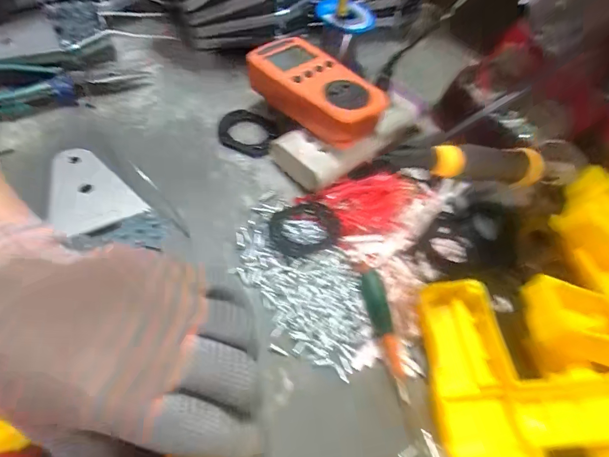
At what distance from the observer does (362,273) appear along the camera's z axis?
275mm

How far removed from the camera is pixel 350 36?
1.278ft

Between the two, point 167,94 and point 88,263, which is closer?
point 88,263

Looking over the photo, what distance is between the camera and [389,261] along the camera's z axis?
0.278m

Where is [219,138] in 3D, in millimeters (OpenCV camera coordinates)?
(-81, -85, 340)

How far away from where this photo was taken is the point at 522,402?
22.9 cm

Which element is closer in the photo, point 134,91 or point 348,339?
point 348,339

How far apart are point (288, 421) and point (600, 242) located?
28.4 cm

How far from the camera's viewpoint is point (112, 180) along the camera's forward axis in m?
0.275

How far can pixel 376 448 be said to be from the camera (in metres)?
0.230

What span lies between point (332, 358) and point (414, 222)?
137 millimetres

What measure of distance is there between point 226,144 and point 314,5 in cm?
20.4

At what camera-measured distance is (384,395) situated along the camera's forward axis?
24.6cm

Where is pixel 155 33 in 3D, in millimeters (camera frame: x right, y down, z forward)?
(-167, -219, 402)

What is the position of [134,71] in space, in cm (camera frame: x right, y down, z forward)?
(-17.0, -15.7, 35.8)

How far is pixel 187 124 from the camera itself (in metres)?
0.341

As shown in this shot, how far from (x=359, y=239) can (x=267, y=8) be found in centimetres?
28.2

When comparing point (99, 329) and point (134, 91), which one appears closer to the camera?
point (99, 329)

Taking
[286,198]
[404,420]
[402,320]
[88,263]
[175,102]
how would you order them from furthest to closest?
[175,102] → [286,198] → [402,320] → [404,420] → [88,263]

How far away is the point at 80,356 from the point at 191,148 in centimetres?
22.7

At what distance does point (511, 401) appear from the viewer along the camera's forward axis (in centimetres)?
23.1

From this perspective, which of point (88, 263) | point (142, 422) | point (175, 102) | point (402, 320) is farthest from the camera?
point (175, 102)

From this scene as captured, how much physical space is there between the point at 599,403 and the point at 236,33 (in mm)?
452
